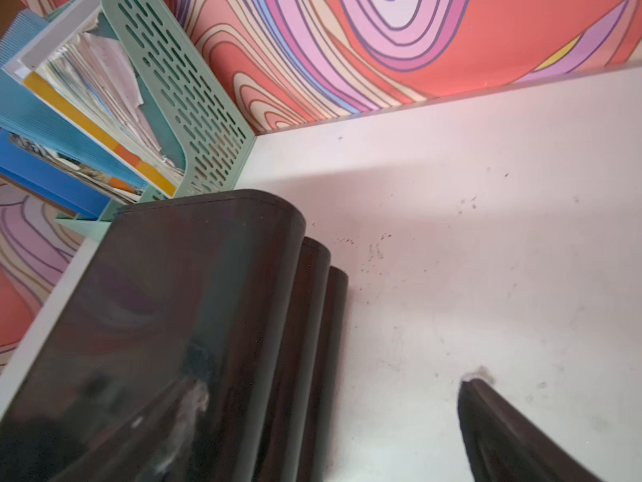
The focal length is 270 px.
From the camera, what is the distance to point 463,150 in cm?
36.8

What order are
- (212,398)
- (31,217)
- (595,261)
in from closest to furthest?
(212,398) → (595,261) → (31,217)

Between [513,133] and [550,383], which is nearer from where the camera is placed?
[550,383]

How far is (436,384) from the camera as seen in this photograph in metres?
0.256

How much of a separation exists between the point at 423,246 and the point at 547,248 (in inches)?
4.86

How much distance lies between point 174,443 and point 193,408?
0.012m

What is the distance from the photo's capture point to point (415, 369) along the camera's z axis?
0.269 m

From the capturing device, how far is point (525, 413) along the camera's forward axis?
22.2 cm

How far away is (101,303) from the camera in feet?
0.755

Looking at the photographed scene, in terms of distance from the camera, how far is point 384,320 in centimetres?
30.1

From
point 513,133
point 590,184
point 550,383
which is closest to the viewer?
point 550,383

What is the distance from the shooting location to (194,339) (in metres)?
0.173

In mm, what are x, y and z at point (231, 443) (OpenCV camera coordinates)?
(-48, 102, 149)

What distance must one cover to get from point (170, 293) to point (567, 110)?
19.41 inches

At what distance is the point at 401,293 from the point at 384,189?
15.1 cm

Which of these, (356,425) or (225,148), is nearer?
(356,425)

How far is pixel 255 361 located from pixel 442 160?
0.343 metres

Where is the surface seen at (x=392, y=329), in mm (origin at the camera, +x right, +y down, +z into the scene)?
(79, 91, 294)

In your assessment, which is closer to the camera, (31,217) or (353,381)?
(353,381)

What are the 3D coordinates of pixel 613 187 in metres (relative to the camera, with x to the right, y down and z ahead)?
(0.314, -0.053, 0.274)

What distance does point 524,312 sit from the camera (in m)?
0.254

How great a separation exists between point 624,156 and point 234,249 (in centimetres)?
42.1

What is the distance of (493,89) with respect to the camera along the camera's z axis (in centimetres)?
41.7
